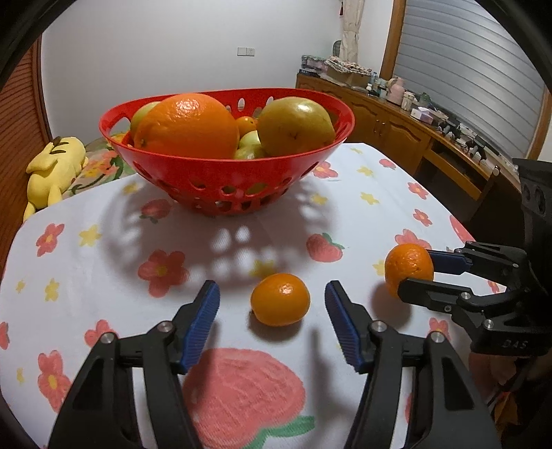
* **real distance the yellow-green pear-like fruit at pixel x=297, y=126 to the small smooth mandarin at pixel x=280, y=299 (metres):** 0.117
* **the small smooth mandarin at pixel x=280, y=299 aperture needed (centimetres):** 3.7
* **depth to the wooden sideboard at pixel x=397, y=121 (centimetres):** 111.4
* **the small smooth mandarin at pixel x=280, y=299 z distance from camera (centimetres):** 12.1
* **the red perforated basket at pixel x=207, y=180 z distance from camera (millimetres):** 121
